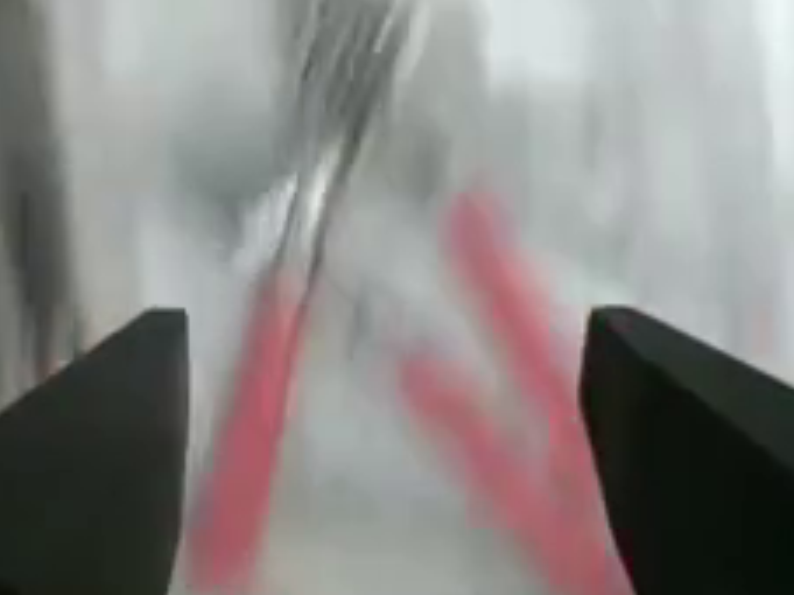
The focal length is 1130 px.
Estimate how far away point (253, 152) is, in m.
0.332
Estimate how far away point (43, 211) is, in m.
0.345
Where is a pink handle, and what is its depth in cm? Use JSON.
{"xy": [243, 467], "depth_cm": 34.7}
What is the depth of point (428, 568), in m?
0.343
